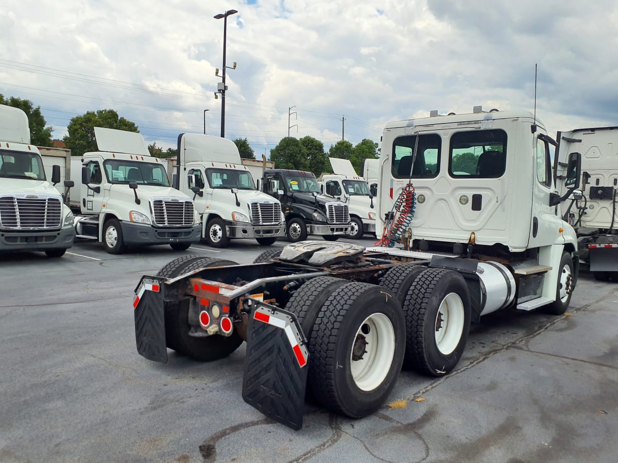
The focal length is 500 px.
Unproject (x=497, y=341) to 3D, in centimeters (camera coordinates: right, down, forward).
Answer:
(217, 127, 579)

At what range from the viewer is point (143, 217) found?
1211 centimetres

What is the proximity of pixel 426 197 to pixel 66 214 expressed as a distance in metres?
8.25

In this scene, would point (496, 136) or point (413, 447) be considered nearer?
point (413, 447)

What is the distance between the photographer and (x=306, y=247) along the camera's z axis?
504 centimetres

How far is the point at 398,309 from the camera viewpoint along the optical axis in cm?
401

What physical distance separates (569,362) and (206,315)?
3.68 metres

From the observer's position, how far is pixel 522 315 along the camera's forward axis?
7.17 meters

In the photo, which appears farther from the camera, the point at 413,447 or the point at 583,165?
the point at 583,165

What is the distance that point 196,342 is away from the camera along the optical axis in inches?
174

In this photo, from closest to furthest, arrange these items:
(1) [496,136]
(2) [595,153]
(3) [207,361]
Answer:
(3) [207,361] < (1) [496,136] < (2) [595,153]

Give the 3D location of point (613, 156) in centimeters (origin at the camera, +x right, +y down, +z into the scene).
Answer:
(638, -158, 1052)

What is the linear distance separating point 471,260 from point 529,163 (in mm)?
1384

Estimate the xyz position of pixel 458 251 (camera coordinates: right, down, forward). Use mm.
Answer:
(1905, 253, 6414)

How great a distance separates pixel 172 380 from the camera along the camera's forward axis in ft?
13.8

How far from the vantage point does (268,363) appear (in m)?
3.27

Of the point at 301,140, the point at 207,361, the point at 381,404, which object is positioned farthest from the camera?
the point at 301,140

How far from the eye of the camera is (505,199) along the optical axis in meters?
6.01

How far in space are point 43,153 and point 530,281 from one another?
14.3 metres

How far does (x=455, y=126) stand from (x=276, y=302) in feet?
11.5

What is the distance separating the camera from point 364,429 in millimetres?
3457

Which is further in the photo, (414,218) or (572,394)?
(414,218)

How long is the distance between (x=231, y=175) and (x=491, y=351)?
36.7ft
